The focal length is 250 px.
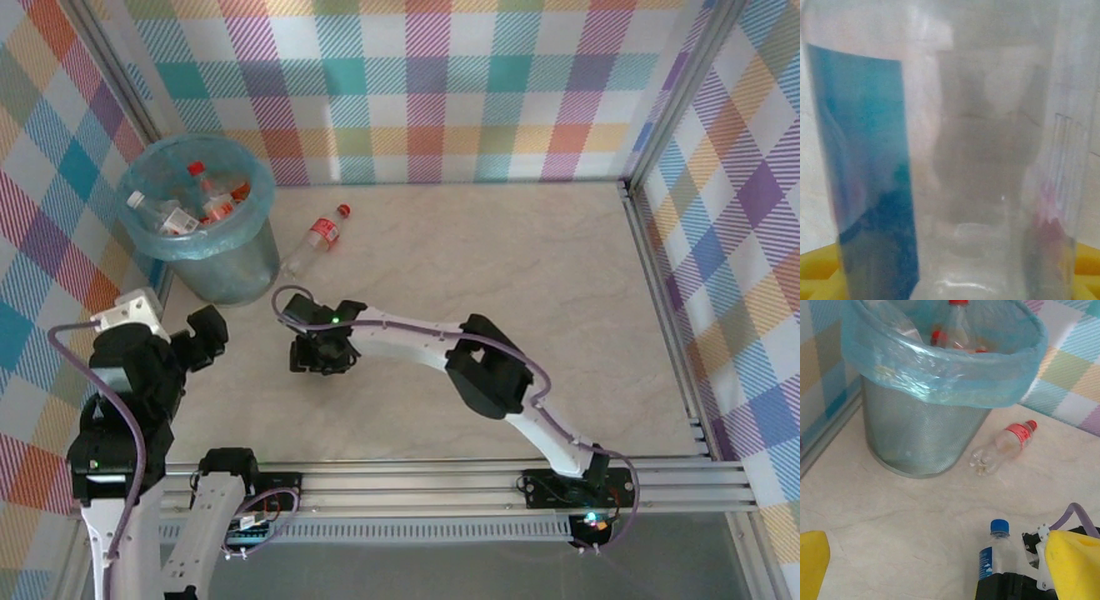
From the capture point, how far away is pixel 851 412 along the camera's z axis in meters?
0.53

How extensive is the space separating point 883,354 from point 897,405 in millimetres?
83

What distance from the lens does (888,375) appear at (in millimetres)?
273

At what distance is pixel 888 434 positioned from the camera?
1.280ft

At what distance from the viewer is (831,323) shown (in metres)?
0.43

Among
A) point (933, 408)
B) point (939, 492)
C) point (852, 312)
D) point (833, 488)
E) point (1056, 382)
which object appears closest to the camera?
point (852, 312)

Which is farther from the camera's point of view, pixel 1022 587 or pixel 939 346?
pixel 939 346

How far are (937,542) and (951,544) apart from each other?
2.4 centimetres

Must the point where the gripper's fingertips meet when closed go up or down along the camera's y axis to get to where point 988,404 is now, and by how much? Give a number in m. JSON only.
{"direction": "up", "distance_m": 0.089}

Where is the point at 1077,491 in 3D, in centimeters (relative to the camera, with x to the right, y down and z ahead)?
(28.8, 9.4, 57.0)

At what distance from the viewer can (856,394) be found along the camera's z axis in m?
0.59

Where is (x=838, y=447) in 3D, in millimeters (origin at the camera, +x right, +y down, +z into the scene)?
(-218, -4, 466)

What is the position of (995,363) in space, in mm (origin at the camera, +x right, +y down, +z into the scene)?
(47, -91, 260)

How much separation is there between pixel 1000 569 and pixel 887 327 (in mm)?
330

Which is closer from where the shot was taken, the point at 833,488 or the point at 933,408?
the point at 933,408

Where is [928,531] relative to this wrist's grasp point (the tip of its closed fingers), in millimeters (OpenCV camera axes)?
(-32, 104, 326)

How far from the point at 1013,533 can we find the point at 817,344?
0.49 meters

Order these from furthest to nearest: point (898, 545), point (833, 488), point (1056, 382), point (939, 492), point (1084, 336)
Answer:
point (1056, 382)
point (1084, 336)
point (939, 492)
point (833, 488)
point (898, 545)

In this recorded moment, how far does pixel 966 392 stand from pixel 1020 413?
17.69 inches

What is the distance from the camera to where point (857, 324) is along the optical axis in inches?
10.41

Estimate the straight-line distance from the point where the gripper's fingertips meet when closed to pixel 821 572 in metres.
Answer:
0.04

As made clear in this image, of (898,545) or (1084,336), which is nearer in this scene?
(898,545)

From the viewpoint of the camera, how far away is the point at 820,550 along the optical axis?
0.09 m

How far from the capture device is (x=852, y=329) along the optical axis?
10.72 inches

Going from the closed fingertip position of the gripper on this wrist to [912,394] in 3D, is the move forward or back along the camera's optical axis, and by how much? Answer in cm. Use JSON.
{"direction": "forward", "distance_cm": 19.2}

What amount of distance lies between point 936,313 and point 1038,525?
444 millimetres

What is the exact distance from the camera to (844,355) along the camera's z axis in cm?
30.4
